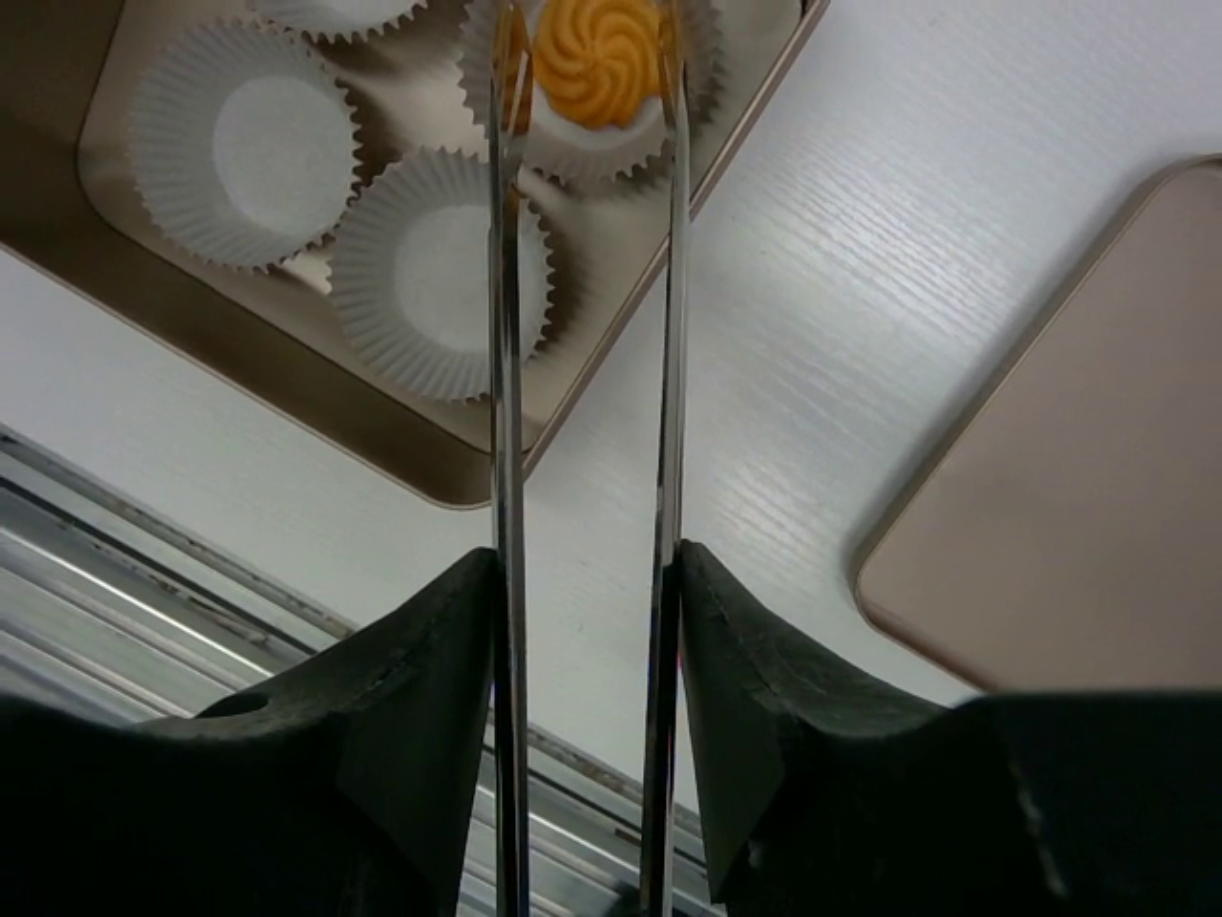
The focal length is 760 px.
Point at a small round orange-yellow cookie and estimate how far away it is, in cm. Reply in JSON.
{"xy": [596, 46], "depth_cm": 21.5}
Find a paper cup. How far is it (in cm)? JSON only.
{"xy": [243, 132], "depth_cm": 23.4}
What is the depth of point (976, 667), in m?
0.285
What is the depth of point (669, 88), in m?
0.219
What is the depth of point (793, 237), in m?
0.243
